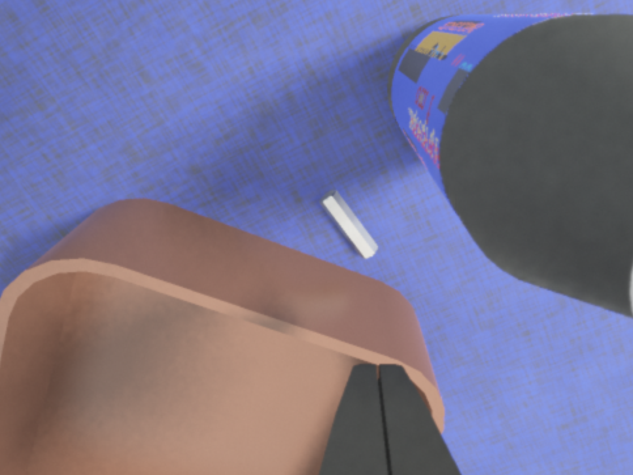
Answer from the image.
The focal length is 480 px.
the bottle at <599, 169> range from camera: 0.059 meters
viewer distance to the bin at <171, 381>: 0.246 meters
point <297, 238> or point <326, 81> nearer camera: Point <326, 81>
far object point <55, 310> vs point <165, 255>: Point <55, 310>
estimated depth of point <128, 240>: 0.174 meters
measured depth of point <376, 313>: 0.195 meters
camera-to-point <581, 338> distance: 0.234 meters
